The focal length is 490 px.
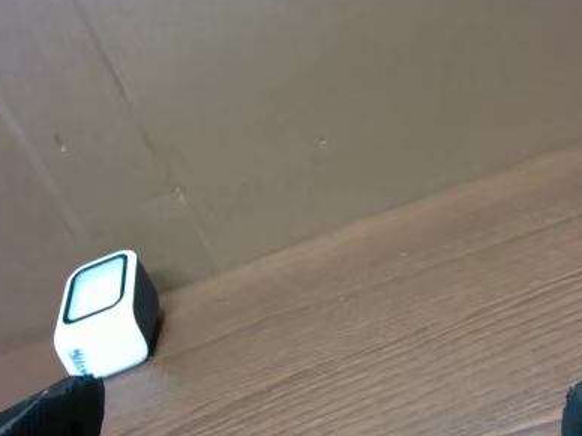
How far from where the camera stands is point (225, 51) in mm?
576

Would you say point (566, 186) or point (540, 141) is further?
point (540, 141)

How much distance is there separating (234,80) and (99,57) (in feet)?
0.50

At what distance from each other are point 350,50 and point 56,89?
347mm

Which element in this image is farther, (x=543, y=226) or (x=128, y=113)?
(x=128, y=113)

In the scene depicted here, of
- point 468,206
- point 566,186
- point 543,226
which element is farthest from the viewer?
point 468,206

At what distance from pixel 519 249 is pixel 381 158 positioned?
0.23 meters

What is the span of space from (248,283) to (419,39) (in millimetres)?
361

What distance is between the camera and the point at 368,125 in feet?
1.99

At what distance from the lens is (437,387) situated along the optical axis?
13.28 inches

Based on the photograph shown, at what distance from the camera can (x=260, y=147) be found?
0.62 metres

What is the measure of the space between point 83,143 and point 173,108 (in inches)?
4.70

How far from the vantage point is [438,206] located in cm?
59.9

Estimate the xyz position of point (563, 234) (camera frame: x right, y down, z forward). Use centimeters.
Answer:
(26.0, 1.6, 44.1)

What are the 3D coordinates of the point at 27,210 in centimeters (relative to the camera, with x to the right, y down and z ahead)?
(-33.3, -0.9, 64.8)

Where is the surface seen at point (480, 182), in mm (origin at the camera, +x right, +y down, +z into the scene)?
(248, -47, 616)

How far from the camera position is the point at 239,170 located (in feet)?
2.06

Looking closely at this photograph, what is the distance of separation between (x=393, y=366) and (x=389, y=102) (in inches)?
13.55

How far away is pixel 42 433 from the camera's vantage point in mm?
80

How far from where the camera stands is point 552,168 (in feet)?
1.87

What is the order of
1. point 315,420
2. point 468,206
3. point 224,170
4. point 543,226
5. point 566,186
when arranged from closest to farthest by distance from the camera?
point 315,420, point 543,226, point 566,186, point 468,206, point 224,170

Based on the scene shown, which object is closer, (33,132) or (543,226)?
(543,226)

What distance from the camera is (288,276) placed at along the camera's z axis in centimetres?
58.4
